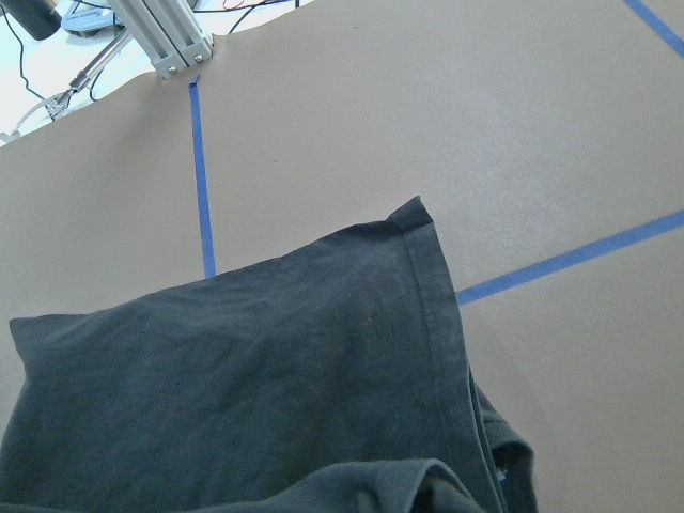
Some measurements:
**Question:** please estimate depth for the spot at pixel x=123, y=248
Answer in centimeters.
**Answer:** about 44.7 centimeters

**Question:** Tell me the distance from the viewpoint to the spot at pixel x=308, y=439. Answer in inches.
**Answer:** about 11.9 inches

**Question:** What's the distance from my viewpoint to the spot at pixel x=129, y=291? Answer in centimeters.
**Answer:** about 41.7 centimeters

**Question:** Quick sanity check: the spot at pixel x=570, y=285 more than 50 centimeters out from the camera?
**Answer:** no

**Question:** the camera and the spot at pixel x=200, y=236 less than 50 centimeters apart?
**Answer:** yes

